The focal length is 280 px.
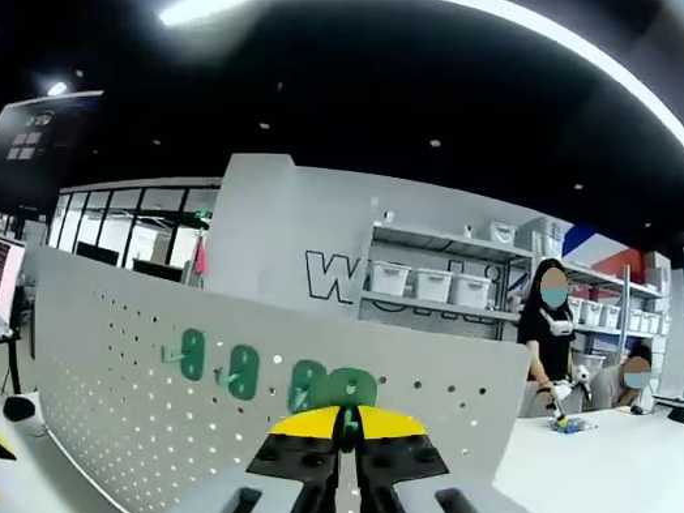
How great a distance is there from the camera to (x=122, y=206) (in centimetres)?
385.1

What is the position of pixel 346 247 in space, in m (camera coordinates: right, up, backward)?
(0.045, 0.090, -2.716)

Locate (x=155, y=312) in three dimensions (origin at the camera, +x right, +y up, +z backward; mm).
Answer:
(-171, -48, -209)

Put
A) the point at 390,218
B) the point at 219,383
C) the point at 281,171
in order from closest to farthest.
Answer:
the point at 219,383 → the point at 390,218 → the point at 281,171

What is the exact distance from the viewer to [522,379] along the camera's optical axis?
16.5cm

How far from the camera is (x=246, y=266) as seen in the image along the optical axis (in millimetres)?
2624

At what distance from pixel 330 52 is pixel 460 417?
2179 mm

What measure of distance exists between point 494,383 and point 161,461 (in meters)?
0.326

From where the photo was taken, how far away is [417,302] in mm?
2062

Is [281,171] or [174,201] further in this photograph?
[174,201]

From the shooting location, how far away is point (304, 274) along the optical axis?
8.777 ft

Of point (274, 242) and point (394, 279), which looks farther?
point (274, 242)

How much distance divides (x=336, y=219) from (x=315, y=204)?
28.7 centimetres

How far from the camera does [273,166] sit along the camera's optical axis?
9.478ft

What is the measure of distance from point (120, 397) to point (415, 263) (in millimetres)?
2588

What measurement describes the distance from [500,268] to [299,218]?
215.8cm

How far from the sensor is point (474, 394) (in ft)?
0.552

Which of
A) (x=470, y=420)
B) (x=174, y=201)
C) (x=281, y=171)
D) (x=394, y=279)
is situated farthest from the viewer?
(x=174, y=201)

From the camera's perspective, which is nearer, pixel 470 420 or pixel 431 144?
pixel 470 420

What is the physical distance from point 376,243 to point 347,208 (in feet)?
1.643

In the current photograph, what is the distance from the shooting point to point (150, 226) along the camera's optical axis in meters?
3.710

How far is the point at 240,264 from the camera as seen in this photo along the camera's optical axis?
2.632m

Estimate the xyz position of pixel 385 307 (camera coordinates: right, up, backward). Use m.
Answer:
(0.406, -0.469, -2.511)
